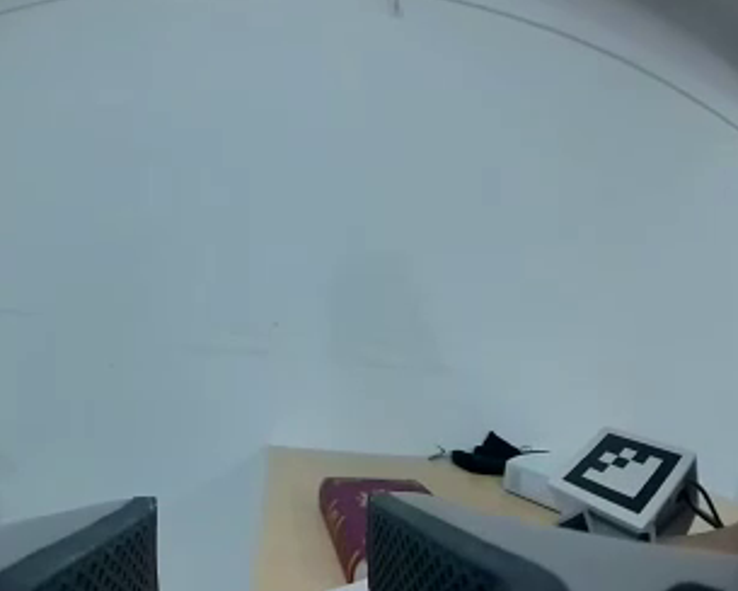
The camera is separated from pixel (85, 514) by 56 mm.
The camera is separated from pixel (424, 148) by 964 mm.
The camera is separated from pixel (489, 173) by 1004 mm.
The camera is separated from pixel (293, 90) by 897 mm.
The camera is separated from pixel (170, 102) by 813 mm.
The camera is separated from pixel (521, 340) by 972 mm.
